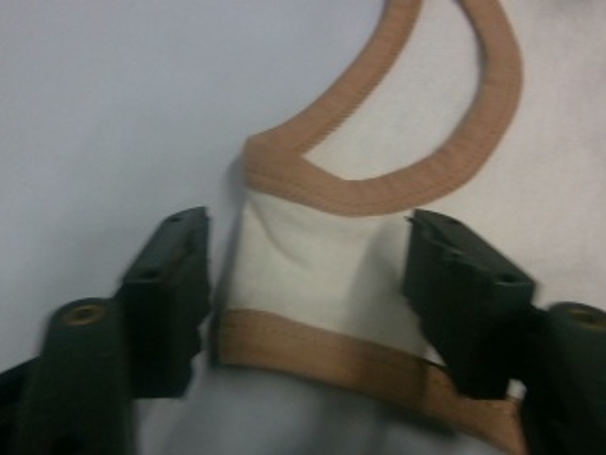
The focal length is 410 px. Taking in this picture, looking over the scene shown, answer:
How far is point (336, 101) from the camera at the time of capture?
0.421ft

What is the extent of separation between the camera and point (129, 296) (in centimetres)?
6.6

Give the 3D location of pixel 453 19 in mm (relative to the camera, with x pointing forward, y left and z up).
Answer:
(147, -52, 73)

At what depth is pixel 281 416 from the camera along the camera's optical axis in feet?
0.304

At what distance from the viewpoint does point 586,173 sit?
0.125 metres

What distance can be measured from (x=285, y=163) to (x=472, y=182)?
5.4 centimetres

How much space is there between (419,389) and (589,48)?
0.425 ft

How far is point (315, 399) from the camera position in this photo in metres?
0.095

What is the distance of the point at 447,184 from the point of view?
11.9 centimetres

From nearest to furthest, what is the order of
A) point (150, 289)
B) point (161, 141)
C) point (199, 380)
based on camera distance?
point (150, 289), point (199, 380), point (161, 141)

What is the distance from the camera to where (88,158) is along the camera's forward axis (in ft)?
0.373

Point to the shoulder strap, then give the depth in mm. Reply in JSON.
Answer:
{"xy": [315, 256], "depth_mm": 107}

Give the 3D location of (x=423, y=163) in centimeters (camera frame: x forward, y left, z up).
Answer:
(12.1, -3.4, 1.8)

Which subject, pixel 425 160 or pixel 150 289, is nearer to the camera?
pixel 150 289

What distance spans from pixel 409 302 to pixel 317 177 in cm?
4.4

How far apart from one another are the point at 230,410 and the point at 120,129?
8.5 cm

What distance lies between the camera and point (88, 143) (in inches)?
4.55

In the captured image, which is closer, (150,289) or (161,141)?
(150,289)
